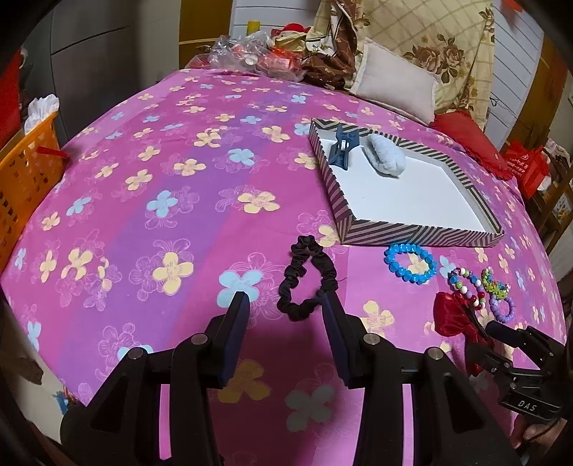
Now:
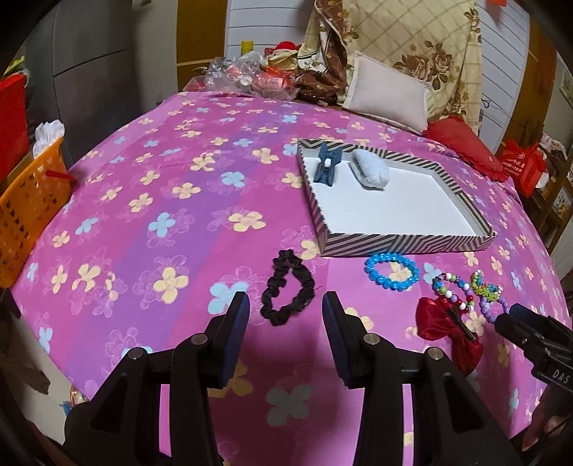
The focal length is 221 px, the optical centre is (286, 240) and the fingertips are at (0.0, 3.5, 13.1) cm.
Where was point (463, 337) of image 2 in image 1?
[477, 334]
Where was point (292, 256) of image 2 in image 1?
[313, 242]
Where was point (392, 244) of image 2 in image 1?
[413, 235]
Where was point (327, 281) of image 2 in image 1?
[347, 272]
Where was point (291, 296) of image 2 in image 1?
[311, 288]
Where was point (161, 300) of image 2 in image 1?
[162, 291]
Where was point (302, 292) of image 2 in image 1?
[325, 284]
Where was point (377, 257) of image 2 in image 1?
[397, 247]
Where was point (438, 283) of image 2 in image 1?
[454, 278]
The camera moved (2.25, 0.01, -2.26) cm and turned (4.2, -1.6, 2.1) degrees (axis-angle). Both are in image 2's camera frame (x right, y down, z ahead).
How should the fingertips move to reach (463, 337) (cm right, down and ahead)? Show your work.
In image 1: (477, 334)
Lens distortion: too large to triangulate
Depth ≈ 16.2 cm
Right of the camera ≈ 19.0 cm
Down from the camera ≈ 10.4 cm
From the fingertips = (right, down, depth) − fingertips = (19.0, 10.4, 16.2) − (0.0, 3.5, 13.1) = (19.0, 6.9, 3.1) cm
Between the fingers? no
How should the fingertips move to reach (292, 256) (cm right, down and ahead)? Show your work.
In image 1: (313, 242)
Lens distortion: small
Without the rotation = (313, 242) rotated by (-4.2, 1.6, -2.1) degrees = (320, 257)
Parallax in x = 320 − 292 = 28 px
Pixels from centre = 320 − 286 = 34 px
Depth = (focal length × move right − pixels from centre × move ahead) / parallax = (221 × 2.25 − 34 × (-2.26)) / 28 = (497.25 − (-76.84)) / 28 = 574.09 / 28 = 20.5 cm
Right of the camera = (x − centre x) × depth / focal length = (292 − 286) × 20.5 / 221 = 0.6 cm
Down from the camera = (y − centre y) × depth / focal length = (256 − 240) × 20.5 / 221 = 1.5 cm
From the fingertips = (right, down, depth) − fingertips = (0.6, 1.5, 20.5) − (0.0, 3.5, 13.1) = (0.6, -2.0, 7.4) cm
Between the fingers? no
